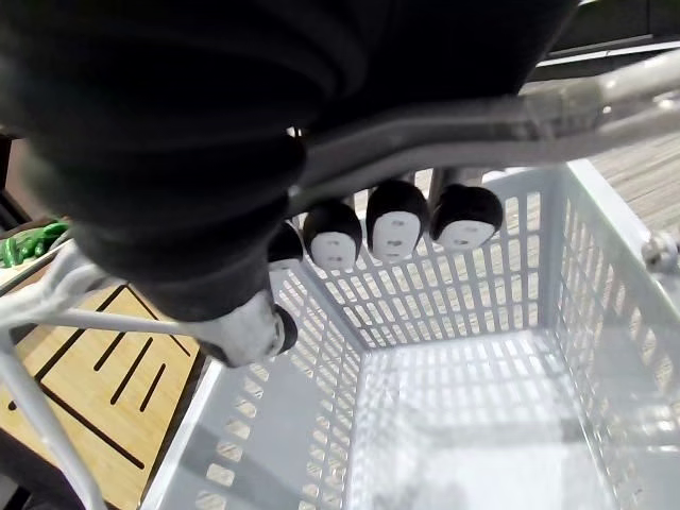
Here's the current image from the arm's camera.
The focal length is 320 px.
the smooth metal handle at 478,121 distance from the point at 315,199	45 mm
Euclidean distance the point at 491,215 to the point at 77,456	217 mm
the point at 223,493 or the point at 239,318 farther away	the point at 223,493
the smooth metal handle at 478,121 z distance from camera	73 mm
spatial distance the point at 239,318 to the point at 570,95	93 mm
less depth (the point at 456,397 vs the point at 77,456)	the point at 77,456
